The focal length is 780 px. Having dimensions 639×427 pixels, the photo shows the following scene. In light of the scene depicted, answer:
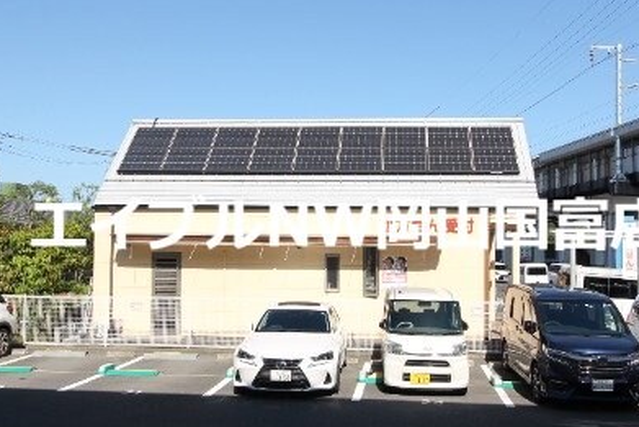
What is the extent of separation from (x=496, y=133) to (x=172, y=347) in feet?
34.7

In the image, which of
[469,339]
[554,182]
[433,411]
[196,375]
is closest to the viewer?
[433,411]

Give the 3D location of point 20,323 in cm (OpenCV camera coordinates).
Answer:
(-695, 256, 1852)

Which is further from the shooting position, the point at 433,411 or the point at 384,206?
the point at 384,206

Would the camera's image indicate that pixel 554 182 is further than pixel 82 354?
Yes

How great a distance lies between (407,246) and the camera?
18.4 meters

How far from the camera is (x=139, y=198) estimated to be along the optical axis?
1969 cm

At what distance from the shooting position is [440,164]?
2039 cm

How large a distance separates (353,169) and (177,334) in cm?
617

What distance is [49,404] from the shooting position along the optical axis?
1193 centimetres

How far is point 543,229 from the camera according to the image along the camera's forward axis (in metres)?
22.4

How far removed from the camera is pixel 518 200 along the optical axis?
1881cm

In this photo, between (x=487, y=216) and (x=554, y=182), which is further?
(x=554, y=182)

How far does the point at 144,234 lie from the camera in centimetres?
1871

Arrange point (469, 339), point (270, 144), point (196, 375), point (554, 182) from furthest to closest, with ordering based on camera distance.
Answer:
point (554, 182)
point (270, 144)
point (469, 339)
point (196, 375)

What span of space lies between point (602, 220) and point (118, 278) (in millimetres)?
15558

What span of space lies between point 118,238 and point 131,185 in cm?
192

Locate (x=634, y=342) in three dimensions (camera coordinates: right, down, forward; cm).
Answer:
(503, 206, 1220)

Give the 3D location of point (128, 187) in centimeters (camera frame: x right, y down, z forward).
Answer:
(-484, -66, 2011)

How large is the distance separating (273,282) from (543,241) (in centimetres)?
845

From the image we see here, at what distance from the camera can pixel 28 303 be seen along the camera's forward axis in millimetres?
18500

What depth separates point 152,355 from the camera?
57.0 feet

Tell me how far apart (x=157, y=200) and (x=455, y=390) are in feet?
32.3
